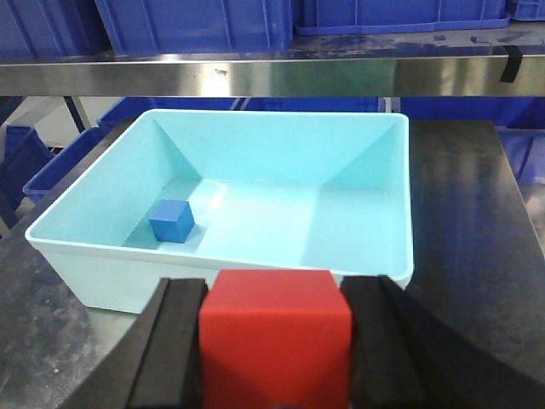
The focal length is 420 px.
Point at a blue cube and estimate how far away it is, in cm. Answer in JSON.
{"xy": [172, 221], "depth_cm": 46.1}
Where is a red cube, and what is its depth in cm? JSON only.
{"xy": [275, 336], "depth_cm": 9.3}
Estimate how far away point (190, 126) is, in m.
0.53
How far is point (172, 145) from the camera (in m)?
0.55
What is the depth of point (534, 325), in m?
0.36
